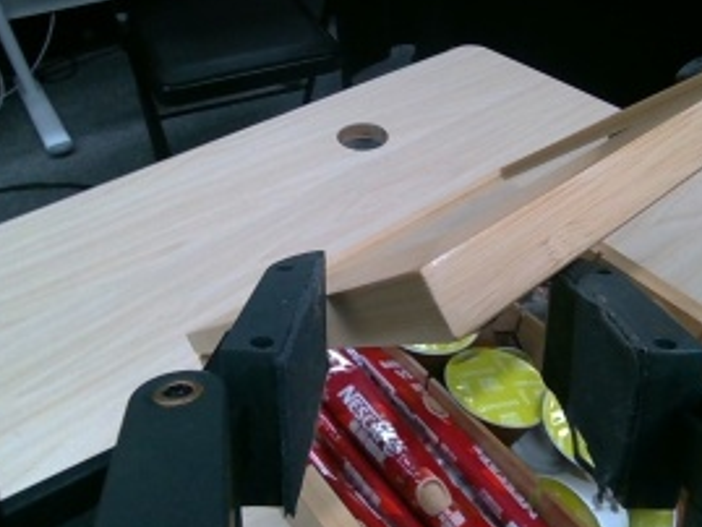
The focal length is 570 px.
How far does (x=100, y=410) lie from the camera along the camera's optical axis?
13.71 inches

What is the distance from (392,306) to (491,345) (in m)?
0.245

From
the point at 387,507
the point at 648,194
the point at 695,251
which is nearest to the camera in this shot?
the point at 648,194

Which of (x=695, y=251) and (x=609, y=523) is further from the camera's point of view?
(x=695, y=251)

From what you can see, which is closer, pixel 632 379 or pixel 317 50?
pixel 632 379

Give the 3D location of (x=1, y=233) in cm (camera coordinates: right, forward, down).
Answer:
(-27.7, 47.0, -2.4)

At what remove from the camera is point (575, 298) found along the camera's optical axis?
81 millimetres

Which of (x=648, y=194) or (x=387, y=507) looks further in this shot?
(x=387, y=507)

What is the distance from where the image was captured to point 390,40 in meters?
1.808

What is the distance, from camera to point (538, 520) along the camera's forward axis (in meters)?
0.227

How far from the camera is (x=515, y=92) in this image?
2.028ft

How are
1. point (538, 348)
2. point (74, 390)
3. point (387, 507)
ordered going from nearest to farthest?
point (387, 507) < point (538, 348) < point (74, 390)

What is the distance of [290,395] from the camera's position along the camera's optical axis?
0.247 ft

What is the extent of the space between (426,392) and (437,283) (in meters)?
0.197

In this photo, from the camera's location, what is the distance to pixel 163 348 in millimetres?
381

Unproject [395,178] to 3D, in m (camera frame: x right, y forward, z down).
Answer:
(0.041, 0.509, -0.076)

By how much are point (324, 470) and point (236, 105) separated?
67.91 inches

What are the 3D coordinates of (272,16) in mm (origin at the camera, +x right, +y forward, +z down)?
(-173, 1294, -554)

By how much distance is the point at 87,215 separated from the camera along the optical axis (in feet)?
1.584

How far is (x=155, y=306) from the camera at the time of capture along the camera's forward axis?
40.7 centimetres

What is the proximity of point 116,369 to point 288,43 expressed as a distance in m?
0.984

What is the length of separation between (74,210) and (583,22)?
3.684 ft

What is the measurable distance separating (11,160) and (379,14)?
1.148 metres
